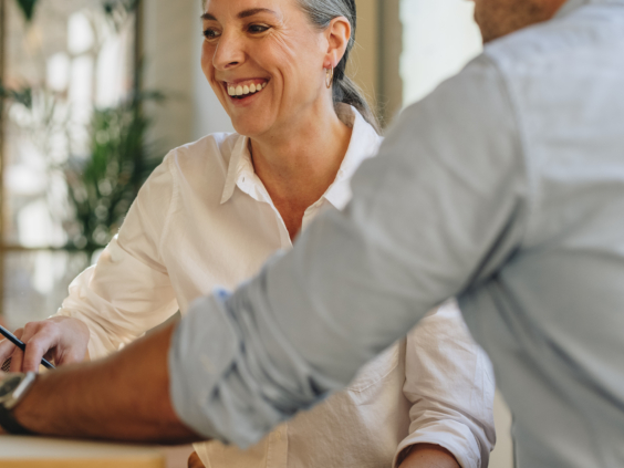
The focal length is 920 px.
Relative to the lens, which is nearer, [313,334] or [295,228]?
[313,334]

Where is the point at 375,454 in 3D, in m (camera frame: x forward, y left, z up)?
(1.51, -0.10, -0.36)

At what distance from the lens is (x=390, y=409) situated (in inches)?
59.9

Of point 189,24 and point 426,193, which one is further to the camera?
point 189,24

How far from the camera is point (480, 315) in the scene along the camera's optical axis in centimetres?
80

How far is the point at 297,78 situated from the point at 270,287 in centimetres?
98

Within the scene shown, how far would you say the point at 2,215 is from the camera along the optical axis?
5.97 metres

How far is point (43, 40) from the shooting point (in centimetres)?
604

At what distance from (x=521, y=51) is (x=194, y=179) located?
1010mm

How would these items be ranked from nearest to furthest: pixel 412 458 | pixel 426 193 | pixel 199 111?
pixel 426 193 → pixel 412 458 → pixel 199 111

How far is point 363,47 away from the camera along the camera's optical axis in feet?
10.6

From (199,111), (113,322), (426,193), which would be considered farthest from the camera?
(199,111)

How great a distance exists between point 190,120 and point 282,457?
15.6 ft

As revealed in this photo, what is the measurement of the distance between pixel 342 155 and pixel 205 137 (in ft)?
0.95

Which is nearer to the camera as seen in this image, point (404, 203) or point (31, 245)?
point (404, 203)

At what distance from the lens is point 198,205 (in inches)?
64.4

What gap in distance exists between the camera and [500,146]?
0.70 m

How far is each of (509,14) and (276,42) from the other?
0.79 m

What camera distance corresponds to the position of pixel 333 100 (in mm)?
1827

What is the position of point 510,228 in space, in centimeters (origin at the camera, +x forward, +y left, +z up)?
(73, -15, 0)

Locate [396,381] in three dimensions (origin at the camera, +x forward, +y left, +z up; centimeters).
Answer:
(152, -14, -24)

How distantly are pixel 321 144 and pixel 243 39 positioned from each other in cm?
24

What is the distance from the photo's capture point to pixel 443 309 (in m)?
1.47
